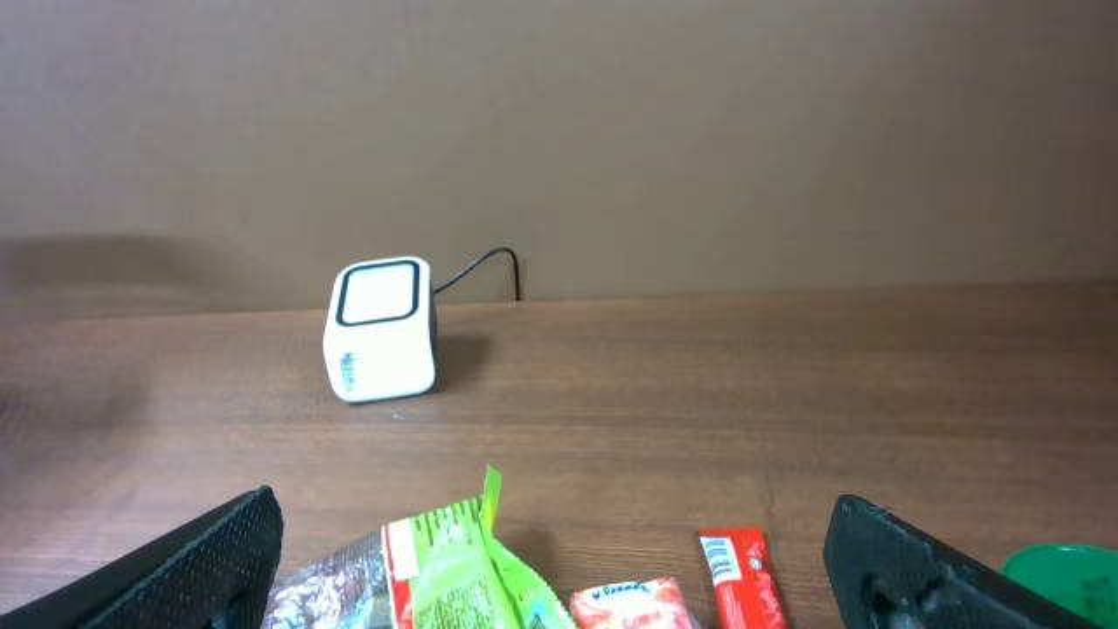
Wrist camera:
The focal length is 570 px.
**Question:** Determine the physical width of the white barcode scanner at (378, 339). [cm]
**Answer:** 9.4 cm

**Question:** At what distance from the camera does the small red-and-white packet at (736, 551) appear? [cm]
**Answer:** 30.2 cm

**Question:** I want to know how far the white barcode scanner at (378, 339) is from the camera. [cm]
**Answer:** 47.0 cm

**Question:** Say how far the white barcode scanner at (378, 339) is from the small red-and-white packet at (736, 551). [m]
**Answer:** 0.314 m

